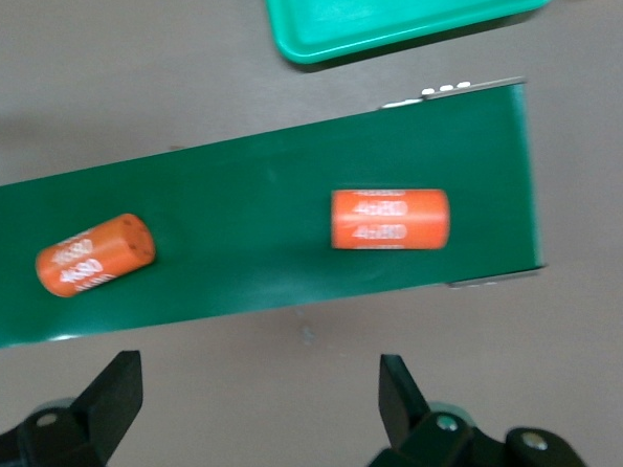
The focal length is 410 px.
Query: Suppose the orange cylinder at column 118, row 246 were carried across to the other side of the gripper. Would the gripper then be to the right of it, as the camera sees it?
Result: no
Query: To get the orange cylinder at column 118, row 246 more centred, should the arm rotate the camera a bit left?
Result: yes
